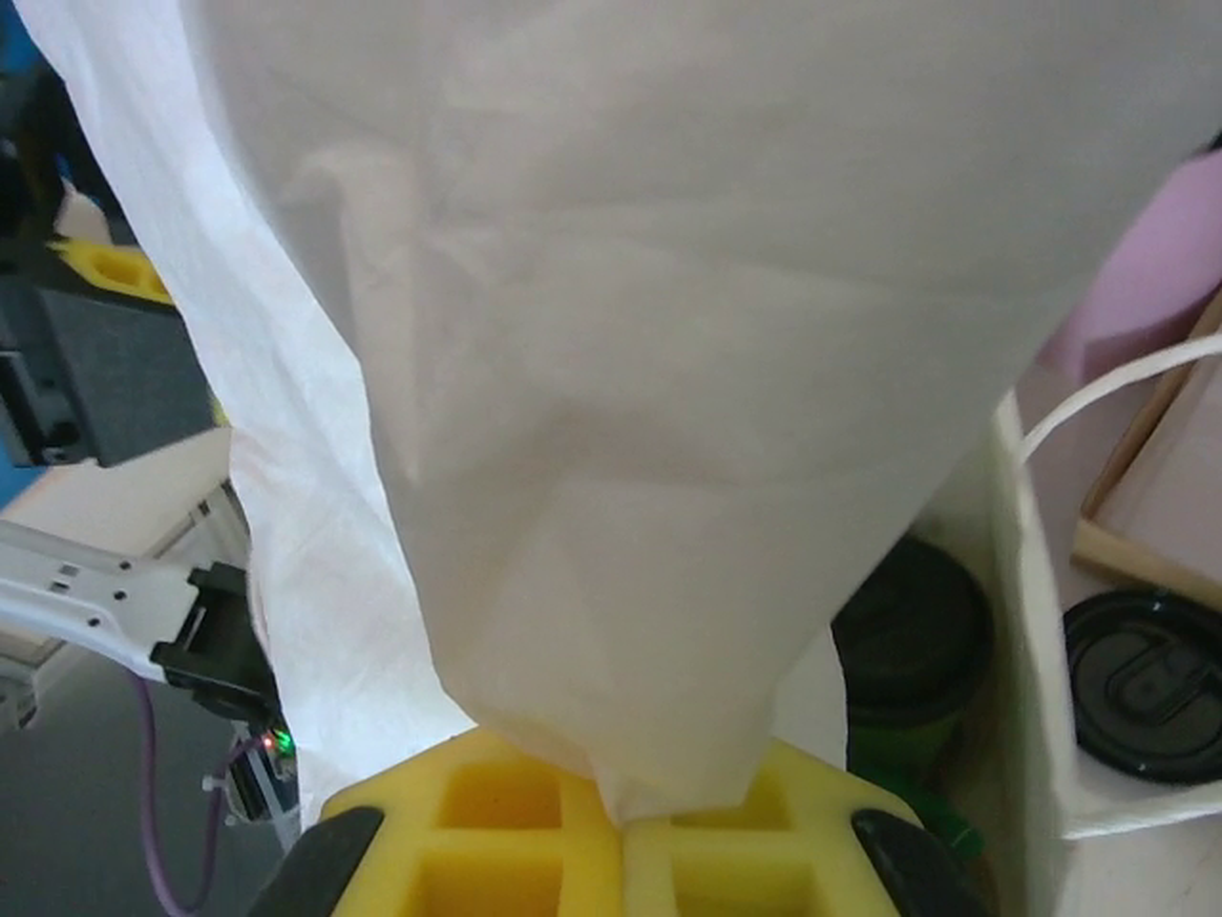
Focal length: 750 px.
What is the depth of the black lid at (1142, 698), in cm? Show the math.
Physical size ≈ 8.7 cm
Opposite edges: (1142, 591), (1142, 778)
Size in the image = 778 - 591 = 187 px
Depth = focal length * physical size / size in the image = 750 * 8.7 / 187 = 34.9 cm
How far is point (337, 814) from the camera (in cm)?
6.3
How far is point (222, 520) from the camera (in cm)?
72.0
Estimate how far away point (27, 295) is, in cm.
17.6
